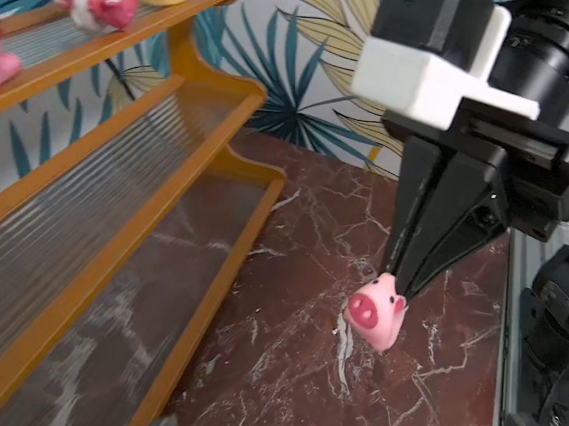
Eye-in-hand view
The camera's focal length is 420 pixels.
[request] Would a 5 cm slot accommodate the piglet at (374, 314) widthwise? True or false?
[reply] true
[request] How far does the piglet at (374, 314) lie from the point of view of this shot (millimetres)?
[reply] 195
